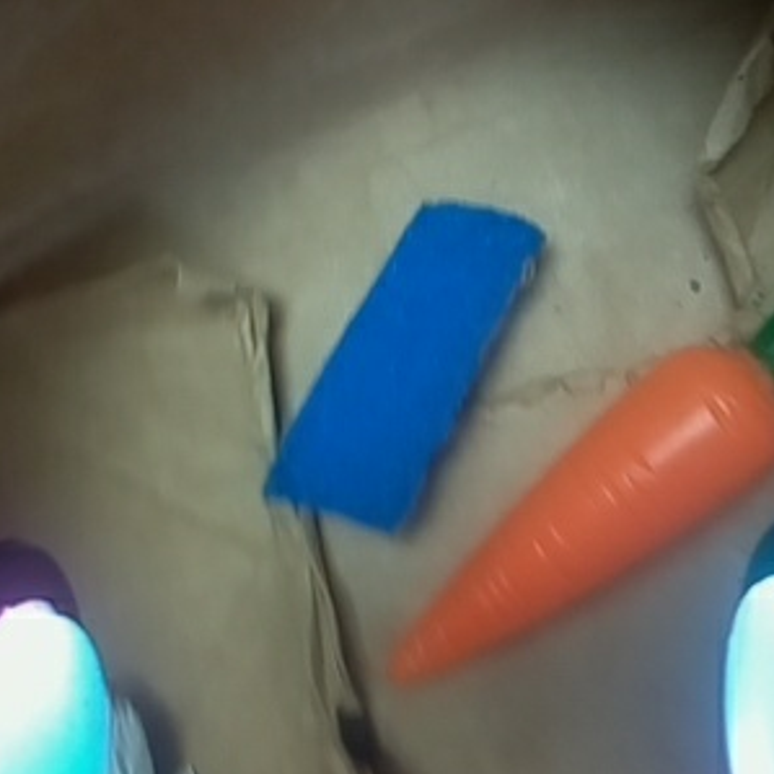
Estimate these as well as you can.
1. Tell me how wide the blue sponge is. A rough figure will do. Write numbers in words.
Three centimetres
2. What is the distance between the camera and the blue sponge? A rough figure will do. Write numbers in words.
Seventeen centimetres
3. How long would the blue sponge be if I held it up to a ruler? A rough figure will do. Write numbers in words.
Seven centimetres
